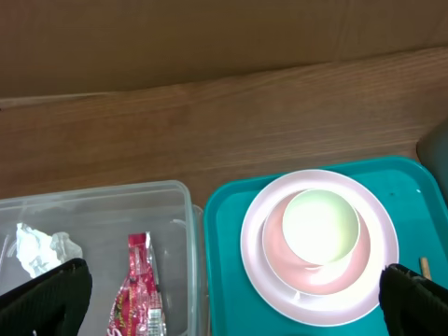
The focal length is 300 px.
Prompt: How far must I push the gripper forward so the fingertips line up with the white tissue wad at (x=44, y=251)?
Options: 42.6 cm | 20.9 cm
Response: 20.9 cm

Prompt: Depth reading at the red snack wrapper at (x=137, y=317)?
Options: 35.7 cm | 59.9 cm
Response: 35.7 cm

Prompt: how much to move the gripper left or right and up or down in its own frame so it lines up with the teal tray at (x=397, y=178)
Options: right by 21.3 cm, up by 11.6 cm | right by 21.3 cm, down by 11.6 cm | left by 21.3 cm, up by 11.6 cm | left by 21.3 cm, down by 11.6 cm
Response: right by 21.3 cm, down by 11.6 cm

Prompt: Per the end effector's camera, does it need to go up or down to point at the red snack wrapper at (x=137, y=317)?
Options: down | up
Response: down

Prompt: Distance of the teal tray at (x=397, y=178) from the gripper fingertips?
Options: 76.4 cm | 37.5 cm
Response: 37.5 cm

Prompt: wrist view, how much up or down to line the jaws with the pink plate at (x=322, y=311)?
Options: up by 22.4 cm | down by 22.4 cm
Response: down by 22.4 cm

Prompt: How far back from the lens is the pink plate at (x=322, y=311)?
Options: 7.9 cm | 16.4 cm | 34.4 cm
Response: 34.4 cm

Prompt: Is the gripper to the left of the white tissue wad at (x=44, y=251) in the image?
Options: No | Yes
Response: No

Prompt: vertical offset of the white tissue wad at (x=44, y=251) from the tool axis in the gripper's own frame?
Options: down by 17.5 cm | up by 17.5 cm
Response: down by 17.5 cm

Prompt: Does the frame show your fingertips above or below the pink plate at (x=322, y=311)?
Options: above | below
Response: above

